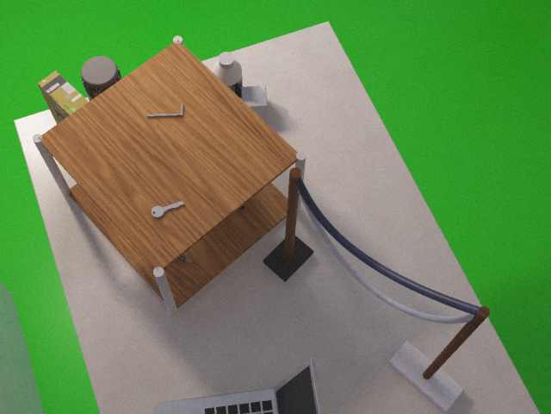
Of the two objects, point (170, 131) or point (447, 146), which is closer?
point (170, 131)

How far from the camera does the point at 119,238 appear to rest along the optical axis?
4.424 feet

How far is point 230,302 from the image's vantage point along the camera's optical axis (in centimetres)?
130.8

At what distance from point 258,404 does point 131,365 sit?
228mm

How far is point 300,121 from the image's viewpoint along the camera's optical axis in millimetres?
1470

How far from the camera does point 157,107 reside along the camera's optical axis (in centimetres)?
123.9

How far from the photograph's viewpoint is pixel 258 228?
1361mm

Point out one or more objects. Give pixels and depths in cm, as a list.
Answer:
- cube [256,99]: 143.3 cm

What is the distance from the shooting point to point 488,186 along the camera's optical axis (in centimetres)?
234.7

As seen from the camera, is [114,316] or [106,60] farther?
[106,60]

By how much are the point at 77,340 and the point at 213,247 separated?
94.9 cm

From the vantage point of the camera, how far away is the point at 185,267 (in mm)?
1326

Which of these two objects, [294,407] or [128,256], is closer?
[294,407]

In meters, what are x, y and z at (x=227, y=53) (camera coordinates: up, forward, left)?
(0.287, 1.389, 0.090)

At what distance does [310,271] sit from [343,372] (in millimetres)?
190

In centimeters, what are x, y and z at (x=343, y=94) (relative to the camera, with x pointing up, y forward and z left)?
(22.8, 149.9, -13.9)

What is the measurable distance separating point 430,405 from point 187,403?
1.328ft

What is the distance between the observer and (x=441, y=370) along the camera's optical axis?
49.10 inches
